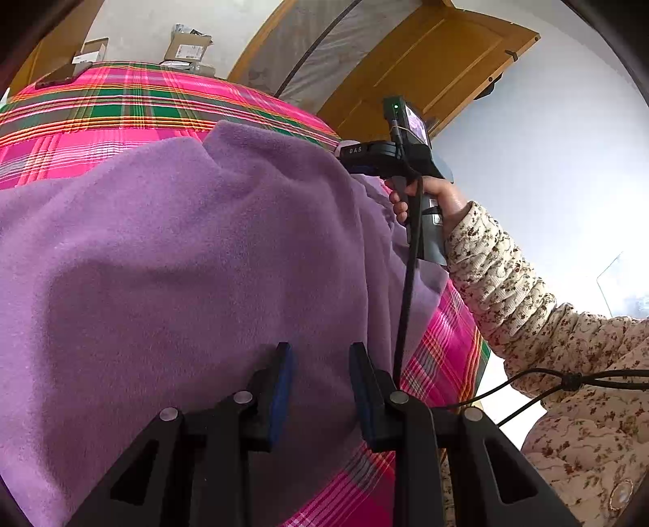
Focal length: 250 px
The range from the camera to point (368, 386) is 9 cm.
Along the optical axis, point (379, 107) is offset behind point (182, 213) by 111 cm.
Seen from the camera, point (198, 429) lies at a depth of 6 cm.
